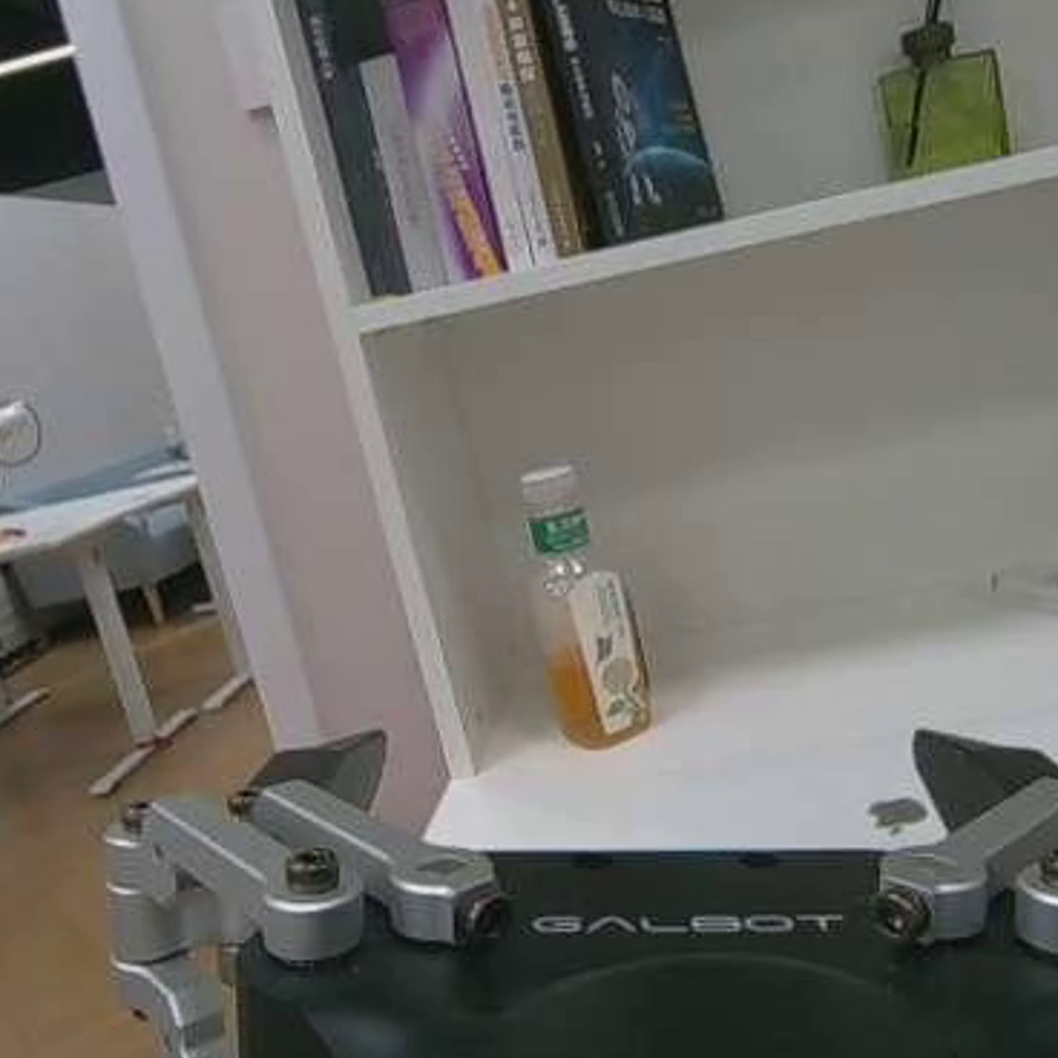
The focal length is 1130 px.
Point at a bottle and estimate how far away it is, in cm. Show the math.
Location: (593, 651)
Edges: (547, 470), (615, 743)
Size in pixels = √((615 - 547)² + (743 - 470)²) = 281 px
Real size ≈ 19.9 cm
Distance = focal length × real size / size in pixels = 1130 × 19.9 / 281 = 80.0 cm
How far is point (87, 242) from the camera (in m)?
6.06
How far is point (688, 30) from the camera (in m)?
0.91
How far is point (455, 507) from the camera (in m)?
0.90
